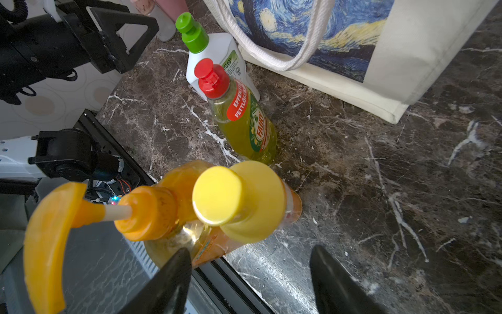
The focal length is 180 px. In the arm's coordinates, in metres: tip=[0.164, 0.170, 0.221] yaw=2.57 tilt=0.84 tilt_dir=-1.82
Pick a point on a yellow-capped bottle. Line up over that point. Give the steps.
Yellow-capped bottle: pixel (239, 201)
Where the gripper would land: (295, 231)
Error right in the image ≈ 0.002 m
Error up in the image ≈ 0.025 m
Image right, in the arm's axes = (cos(yaw), sin(yaw)) = (cos(2.57), sin(2.57)) = (-0.841, 0.541)
Image up, in the arm's axes = (-sin(yaw), cos(yaw)) = (-0.541, -0.841)
Move = error right × image right + error up × image up = 0.002 × (-0.841, 0.541) + 0.025 × (-0.541, -0.841) = (-0.015, -0.020) m
New position = tip + move = (0.164, 0.170) + (-0.015, -0.020) = (0.149, 0.150) m
Distance to move = √((-0.015)² + (-0.020)²) = 0.025 m
Already lined up (within 0.02 m)? 0.025 ≥ 0.02, so no
